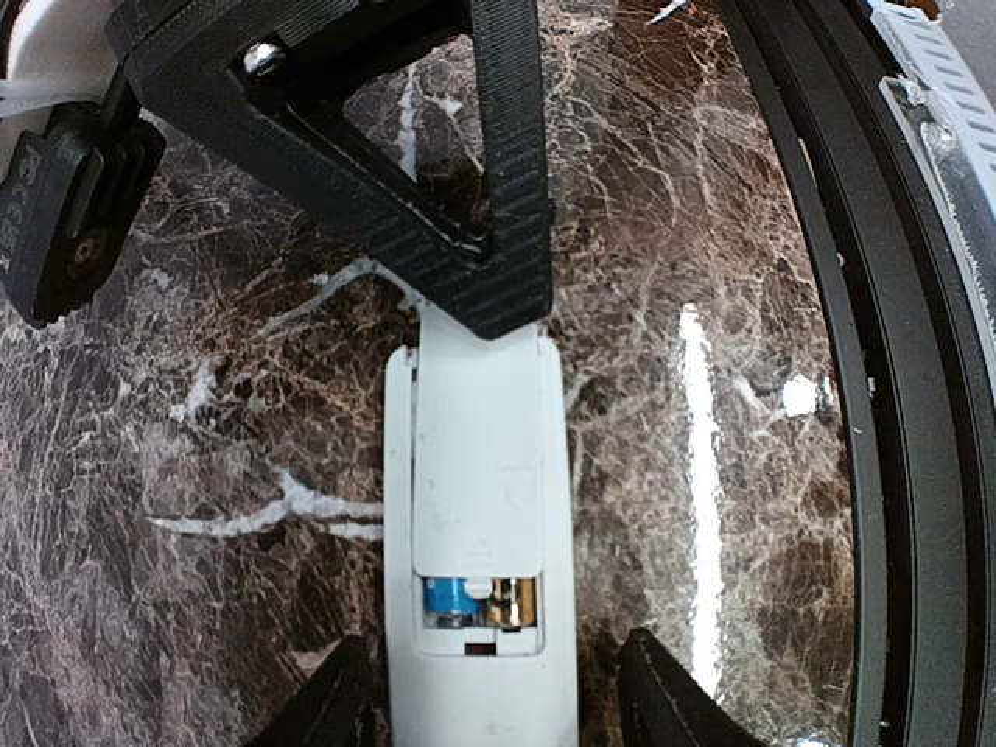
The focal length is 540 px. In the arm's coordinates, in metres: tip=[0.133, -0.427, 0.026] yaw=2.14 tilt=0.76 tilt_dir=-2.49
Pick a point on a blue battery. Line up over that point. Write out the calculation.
Blue battery: pixel (447, 598)
Spot straight below the gripper: (497, 658)
Error right in the image ≈ -0.009 m
Error up in the image ≈ 0.013 m
Image right, in the arm's axes = (cos(yaw), sin(yaw)) = (cos(2.14), sin(2.14)) = (-0.539, 0.842)
Image up, in the arm's axes = (-sin(yaw), cos(yaw)) = (-0.842, -0.539)
Move = error right * image right + error up * image up = -0.009 * (-0.539, 0.842) + 0.013 * (-0.842, -0.539) = (-0.006, -0.015) m
New position = tip + move = (0.133, -0.427) + (-0.006, -0.015) = (0.127, -0.442) m
Length of the move = sqrt((-0.006)^2 + (-0.015)^2) = 0.016 m
Lined up to begin with (within 0.02 m)? 0.016 < 0.02, so yes
